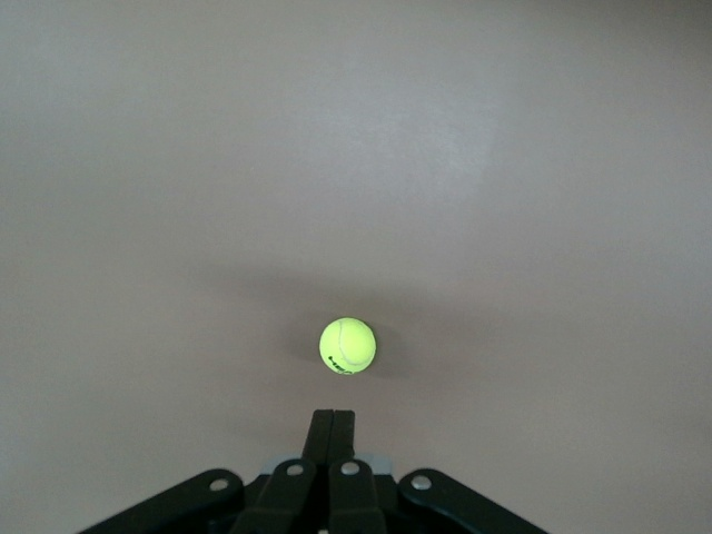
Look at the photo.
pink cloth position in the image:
No pink cloth in this image.
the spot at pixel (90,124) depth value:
52 cm.
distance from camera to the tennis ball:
47 cm.
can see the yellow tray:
No.
